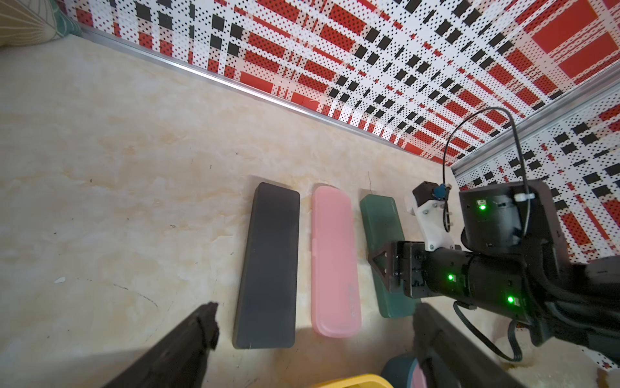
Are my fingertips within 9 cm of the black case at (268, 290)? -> No.
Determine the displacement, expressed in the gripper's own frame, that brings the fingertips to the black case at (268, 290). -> Left by 5.4 cm, down by 13.0 cm and forward by 12.2 cm.
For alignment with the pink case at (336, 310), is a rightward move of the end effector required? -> Yes.
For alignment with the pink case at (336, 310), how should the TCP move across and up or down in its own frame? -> Right by 3.3 cm and down by 18.6 cm.
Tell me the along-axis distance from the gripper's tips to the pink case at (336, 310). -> 13.8 cm.
